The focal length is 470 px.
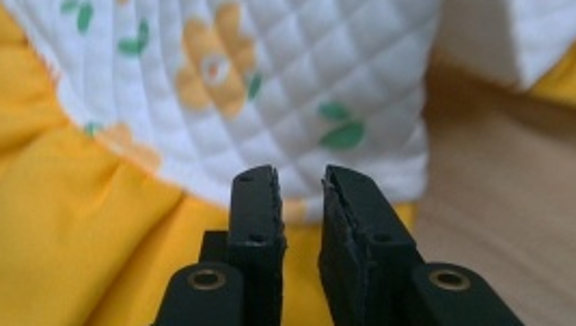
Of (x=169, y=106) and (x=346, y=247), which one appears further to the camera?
(x=169, y=106)

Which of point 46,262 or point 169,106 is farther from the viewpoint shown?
point 169,106

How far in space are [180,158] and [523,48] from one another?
3.96 inches

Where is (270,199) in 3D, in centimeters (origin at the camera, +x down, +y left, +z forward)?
(0.7, 0.3, 8.5)

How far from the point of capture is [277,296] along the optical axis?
0.07 m

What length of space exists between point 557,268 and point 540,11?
0.07 metres

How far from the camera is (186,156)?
123mm

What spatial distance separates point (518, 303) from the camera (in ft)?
0.40

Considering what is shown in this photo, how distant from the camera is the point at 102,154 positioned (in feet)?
0.45

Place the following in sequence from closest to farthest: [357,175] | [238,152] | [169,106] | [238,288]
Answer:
[238,288] → [357,175] → [238,152] → [169,106]

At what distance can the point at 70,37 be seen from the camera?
16.2cm

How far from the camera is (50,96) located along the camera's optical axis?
0.16 m

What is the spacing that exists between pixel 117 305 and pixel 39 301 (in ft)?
0.06

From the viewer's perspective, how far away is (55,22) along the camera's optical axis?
166mm

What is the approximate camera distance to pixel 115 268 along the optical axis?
106mm

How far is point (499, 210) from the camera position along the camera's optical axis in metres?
0.14

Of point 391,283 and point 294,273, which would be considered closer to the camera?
point 391,283

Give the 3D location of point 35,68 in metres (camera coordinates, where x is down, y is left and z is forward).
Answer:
(-0.035, 0.093, 0.167)

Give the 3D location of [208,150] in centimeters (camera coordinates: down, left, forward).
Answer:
(-0.3, 2.1, 12.1)

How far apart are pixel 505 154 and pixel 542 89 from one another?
0.02 metres

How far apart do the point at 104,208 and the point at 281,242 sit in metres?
0.06

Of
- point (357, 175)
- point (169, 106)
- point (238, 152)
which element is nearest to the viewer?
point (357, 175)

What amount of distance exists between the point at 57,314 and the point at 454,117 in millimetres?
125
